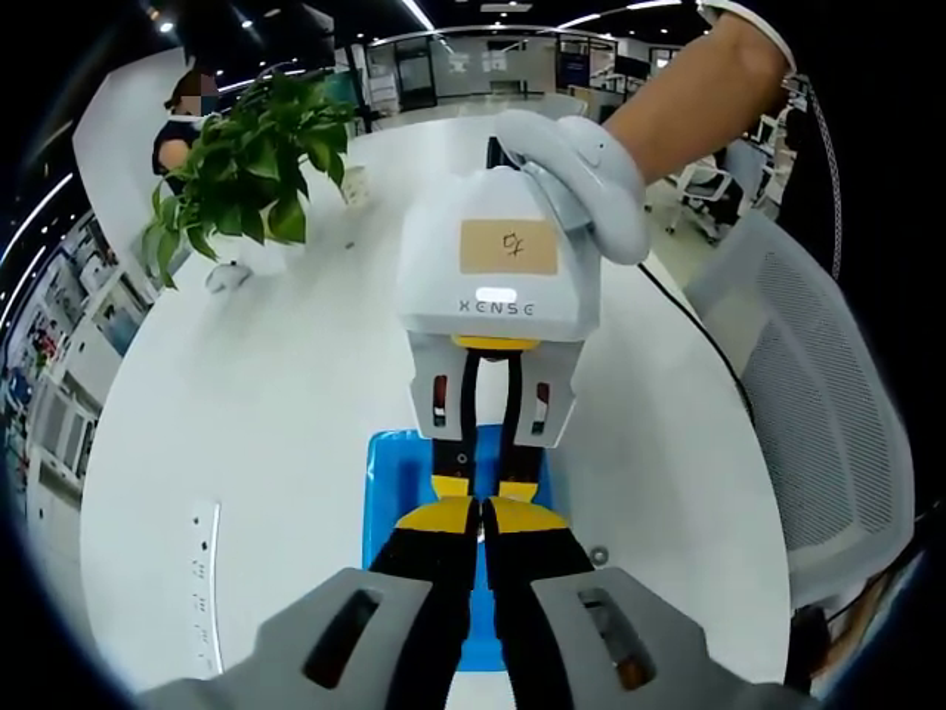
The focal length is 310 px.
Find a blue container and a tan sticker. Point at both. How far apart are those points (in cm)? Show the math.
Blue container: pixel (399, 487), depth ≈ 22.9 cm
Tan sticker: pixel (494, 244), depth ≈ 8.5 cm
Difference in the image plane ≈ 15.3 cm
Depth difference = 22.9 − 8.5 = 14.4 cm
Total distance = √(difference in the image plane² + depth difference²) = √(15.3² + 14.4²) = 21.0 cm
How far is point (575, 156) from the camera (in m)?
0.08
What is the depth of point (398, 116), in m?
4.18
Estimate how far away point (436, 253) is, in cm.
8.7
